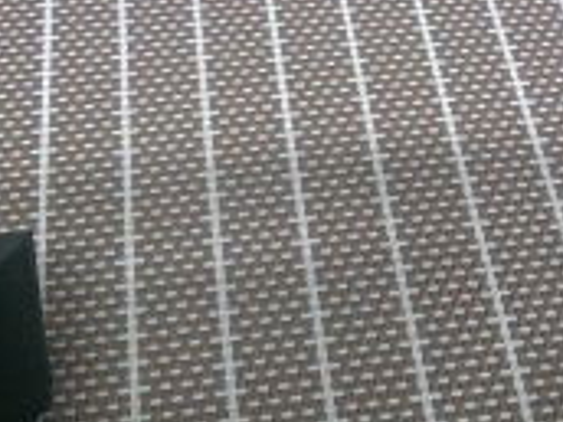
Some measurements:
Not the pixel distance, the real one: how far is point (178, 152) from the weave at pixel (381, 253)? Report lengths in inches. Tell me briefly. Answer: A straight line from point (178, 152) to the weave at pixel (381, 253) would be 1.4 in long.
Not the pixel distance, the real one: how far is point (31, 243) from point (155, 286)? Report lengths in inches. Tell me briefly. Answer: A straight line from point (31, 243) to point (155, 286) would be 0.9 in long.
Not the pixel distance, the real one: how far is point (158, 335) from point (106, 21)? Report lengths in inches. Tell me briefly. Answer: A straight line from point (158, 335) to point (106, 21) would be 2.3 in long.
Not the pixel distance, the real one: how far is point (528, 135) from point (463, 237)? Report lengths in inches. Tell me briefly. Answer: A straight line from point (528, 135) to point (463, 237) would be 0.8 in long.
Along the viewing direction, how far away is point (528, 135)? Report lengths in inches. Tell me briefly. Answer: From the viewpoint of this photo, point (528, 135) is 4.4 in away.
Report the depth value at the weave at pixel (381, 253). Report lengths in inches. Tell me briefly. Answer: Looking through the camera, the weave at pixel (381, 253) is about 4.0 in away.
